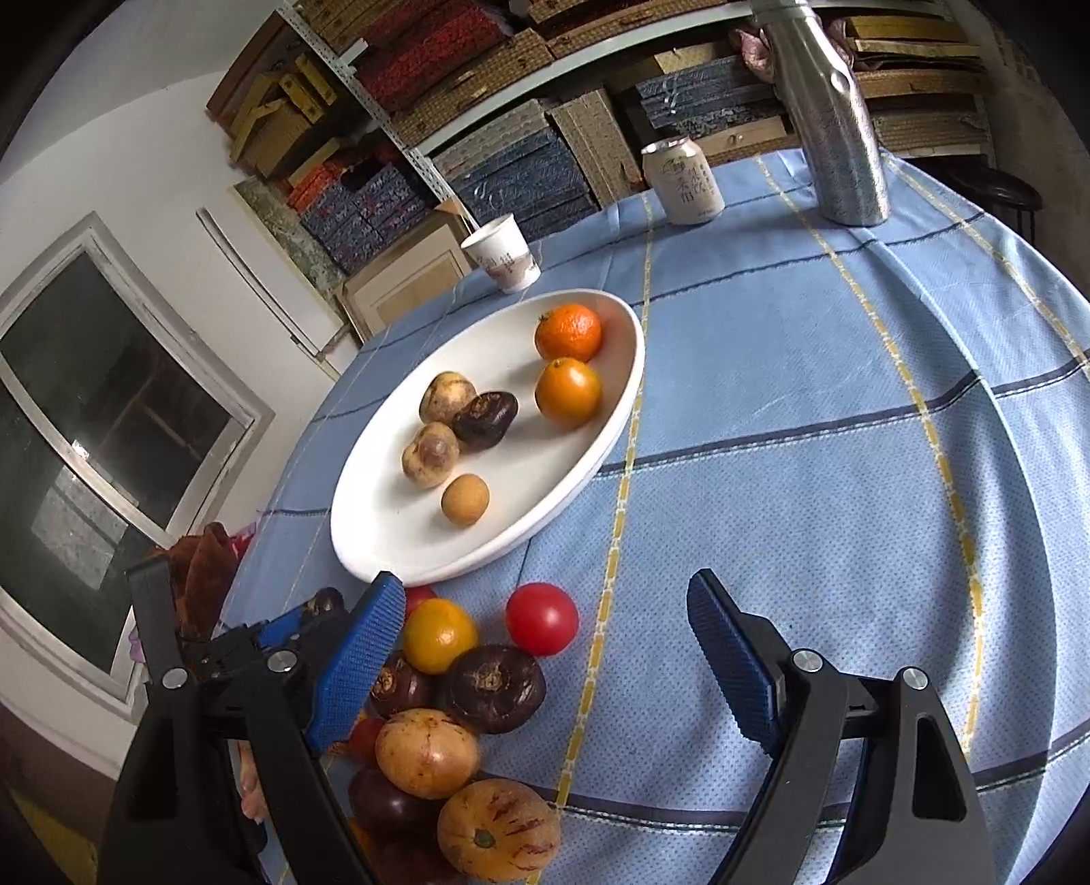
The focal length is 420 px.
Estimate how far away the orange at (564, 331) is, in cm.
27.6
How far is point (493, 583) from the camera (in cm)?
21.5
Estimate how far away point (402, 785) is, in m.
0.12
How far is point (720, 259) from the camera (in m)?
0.30
